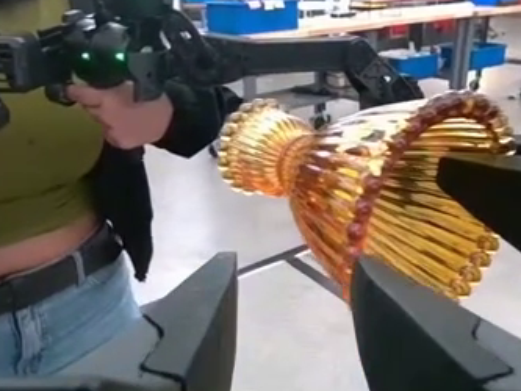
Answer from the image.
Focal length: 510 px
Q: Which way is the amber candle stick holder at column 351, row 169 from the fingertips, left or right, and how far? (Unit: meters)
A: right by 0.014 meters
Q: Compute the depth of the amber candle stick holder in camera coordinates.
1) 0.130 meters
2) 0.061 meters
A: 1
